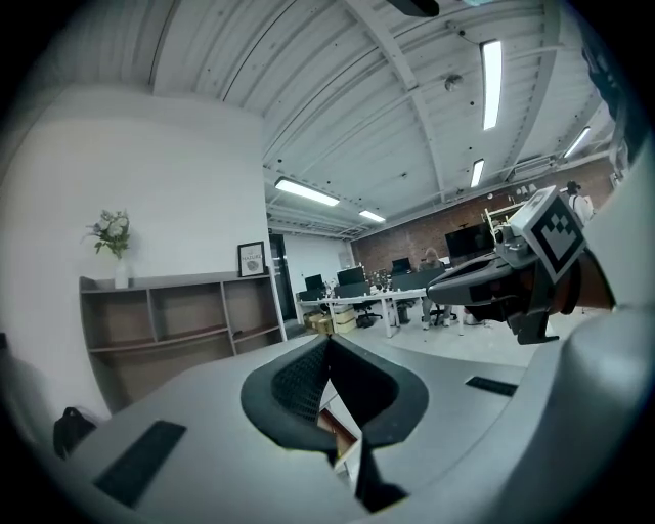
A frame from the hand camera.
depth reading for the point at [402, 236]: 5.07 meters.
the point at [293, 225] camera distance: 4.31 meters.
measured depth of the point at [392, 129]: 1.67 meters.
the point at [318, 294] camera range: 3.62 meters.
